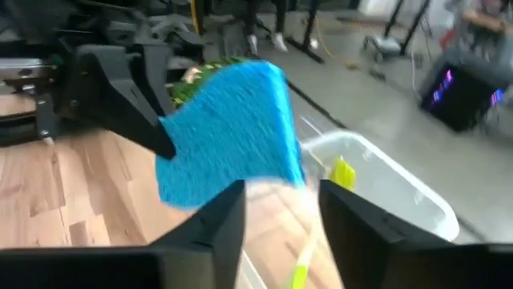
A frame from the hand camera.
<question>Distance and direction, both horizontal and vertical, from the gripper's aim to the sponge at pixel (232,137)?
Options: 27 mm to the right, 7 mm up | 27 mm to the left, 7 mm up</question>
<answer>27 mm to the left, 7 mm up</answer>
<question>how much further does the gripper need to advance to be level with the sponge at pixel (232,137)
Options: 44 mm | 83 mm</question>
<answer>44 mm</answer>
